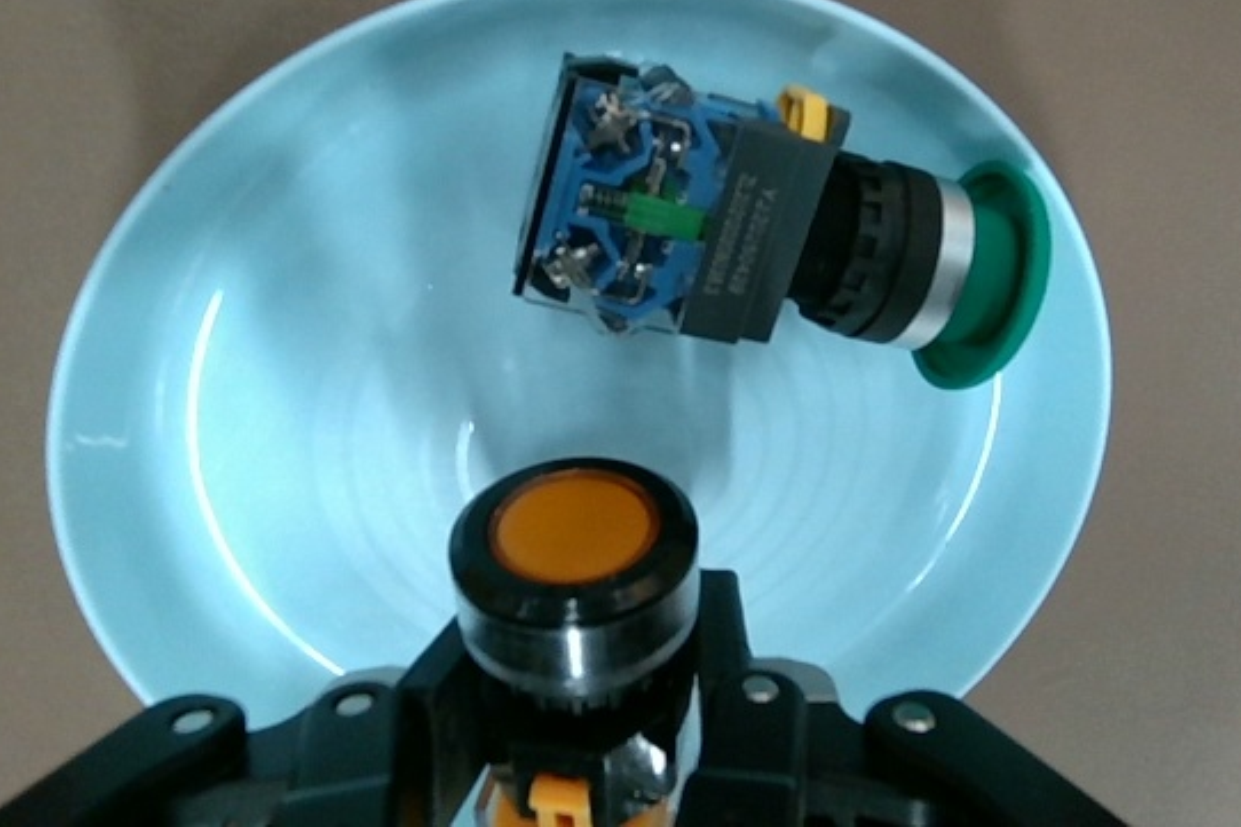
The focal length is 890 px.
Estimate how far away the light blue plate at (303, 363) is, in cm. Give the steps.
Physical span ≈ 17.0 cm
Opposite edges: (62, 352), (1106, 332)
Span in pixels = √((1106 - 62)² + (352 - 332)²) = 1044 px
Depth = focal length · physical span / span in pixels = 890 · 17.0 / 1044 = 14.5 cm
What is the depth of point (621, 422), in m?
0.171
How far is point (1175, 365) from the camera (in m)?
0.190
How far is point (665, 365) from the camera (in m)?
0.168
